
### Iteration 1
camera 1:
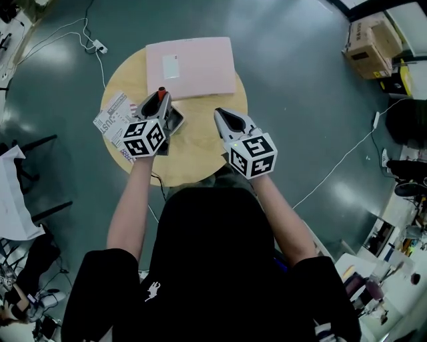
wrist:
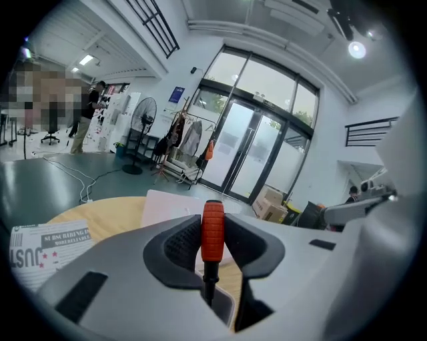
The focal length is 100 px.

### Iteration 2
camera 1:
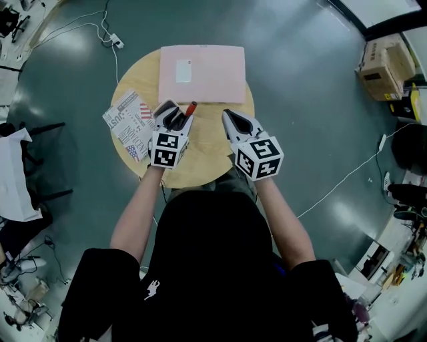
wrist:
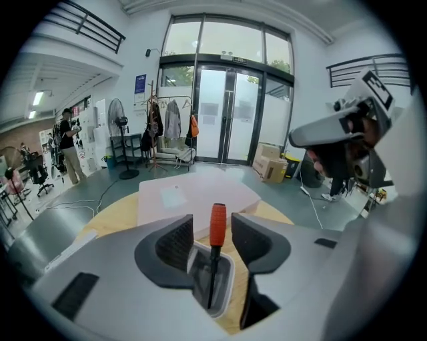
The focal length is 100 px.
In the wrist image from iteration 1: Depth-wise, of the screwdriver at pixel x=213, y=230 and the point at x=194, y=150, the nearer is the screwdriver at pixel x=213, y=230.
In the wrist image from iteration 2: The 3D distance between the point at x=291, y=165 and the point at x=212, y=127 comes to 211 centimetres.
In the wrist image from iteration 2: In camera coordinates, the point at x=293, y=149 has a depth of 213 centimetres.
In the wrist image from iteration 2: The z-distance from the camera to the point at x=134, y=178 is 156 centimetres.
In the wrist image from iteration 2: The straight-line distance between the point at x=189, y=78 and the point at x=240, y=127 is 168 centimetres.
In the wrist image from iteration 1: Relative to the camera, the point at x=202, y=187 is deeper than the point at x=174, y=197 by 207 centimetres.
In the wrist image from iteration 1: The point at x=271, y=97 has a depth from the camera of 211 centimetres.
